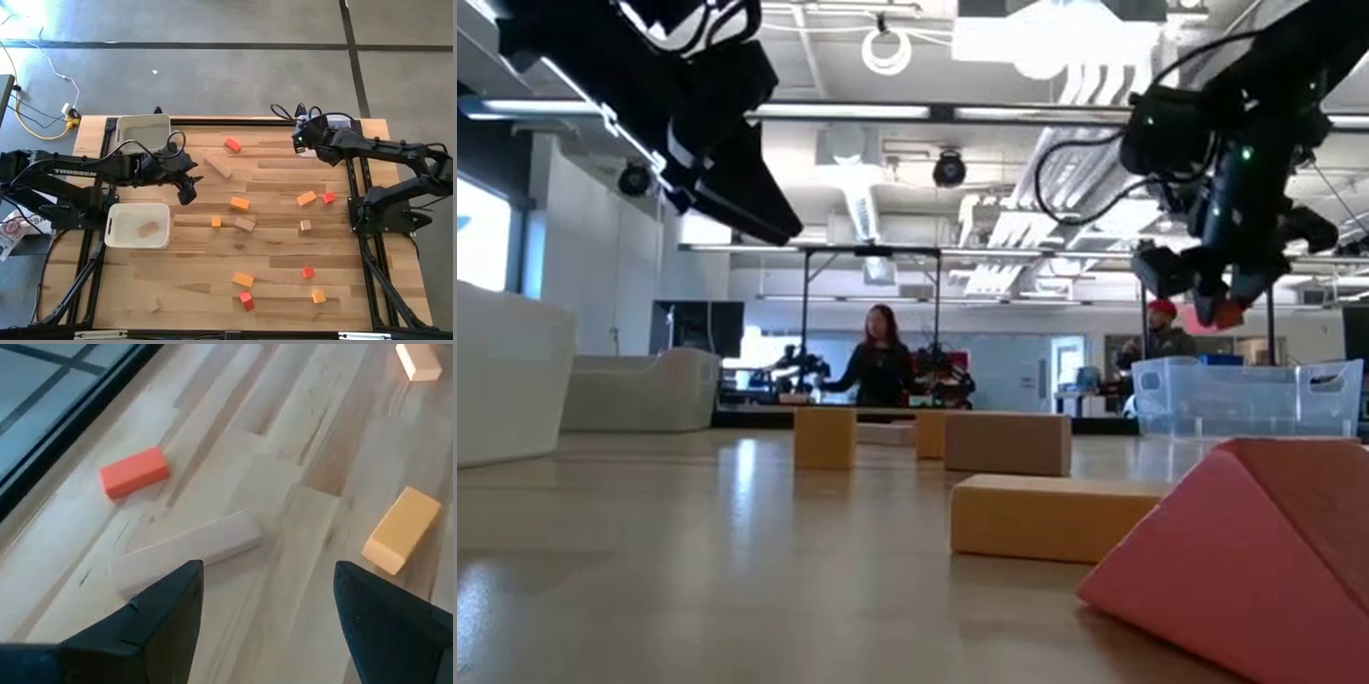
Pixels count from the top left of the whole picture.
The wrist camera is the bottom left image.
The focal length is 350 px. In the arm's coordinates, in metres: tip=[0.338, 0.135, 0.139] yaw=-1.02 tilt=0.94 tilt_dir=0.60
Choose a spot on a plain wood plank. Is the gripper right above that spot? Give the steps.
Plain wood plank: pixel (187, 549)
Going straight down, the gripper lands at: (275, 670)
Offset right in the image ≈ -0.065 m
Offset up in the image ≈ 0.087 m
Image right, in the arm's axes = (cos(yaw), sin(yaw)) = (cos(-1.02), sin(-1.02)) = (0.523, -0.852)
Image up, in the arm's axes = (-sin(yaw), cos(yaw)) = (0.852, 0.523)
Move = offset right * image right + offset up * image up = -0.065 * (0.523, -0.852) + 0.087 * (0.852, 0.523) = (0.040, 0.101) m
Goal = tip + move = (0.338, 0.135) + (0.040, 0.101) = (0.378, 0.236) m
Distance to move = sqrt(0.040^2 + 0.101^2) = 0.109 m
Lined up (within 0.02 m)? 0.109 >= 0.02, so no
